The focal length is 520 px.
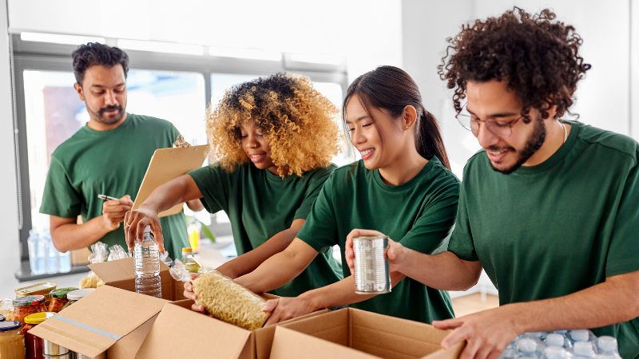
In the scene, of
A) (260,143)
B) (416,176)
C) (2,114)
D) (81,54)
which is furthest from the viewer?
(2,114)

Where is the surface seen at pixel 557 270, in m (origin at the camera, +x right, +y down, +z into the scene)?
(0.55, 0.21, 1.21)

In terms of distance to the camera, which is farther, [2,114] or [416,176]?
[2,114]

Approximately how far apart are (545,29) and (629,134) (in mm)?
3514

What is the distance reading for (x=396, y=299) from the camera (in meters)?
1.58

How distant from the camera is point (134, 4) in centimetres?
372

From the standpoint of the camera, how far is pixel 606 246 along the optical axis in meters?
1.13

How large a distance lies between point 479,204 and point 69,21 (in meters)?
3.20

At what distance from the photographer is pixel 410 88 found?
1.59 metres

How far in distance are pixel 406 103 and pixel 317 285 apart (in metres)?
0.72

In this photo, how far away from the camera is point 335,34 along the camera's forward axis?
4738mm

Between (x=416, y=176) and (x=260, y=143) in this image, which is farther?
(x=260, y=143)

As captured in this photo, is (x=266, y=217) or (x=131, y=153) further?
(x=131, y=153)

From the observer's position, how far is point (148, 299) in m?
1.30

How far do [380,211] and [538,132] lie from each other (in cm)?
58

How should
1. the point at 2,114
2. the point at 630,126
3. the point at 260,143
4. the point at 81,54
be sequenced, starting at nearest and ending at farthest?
the point at 260,143, the point at 81,54, the point at 2,114, the point at 630,126

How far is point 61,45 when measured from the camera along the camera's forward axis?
3.62 meters

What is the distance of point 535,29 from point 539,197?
38 centimetres

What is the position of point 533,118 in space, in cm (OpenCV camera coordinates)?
(46, -13, 112)

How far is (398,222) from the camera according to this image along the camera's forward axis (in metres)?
1.54

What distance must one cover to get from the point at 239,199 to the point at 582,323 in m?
1.31

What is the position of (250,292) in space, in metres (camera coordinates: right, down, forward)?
(-0.17, 0.28, 1.30)

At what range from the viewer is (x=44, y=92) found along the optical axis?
367 cm
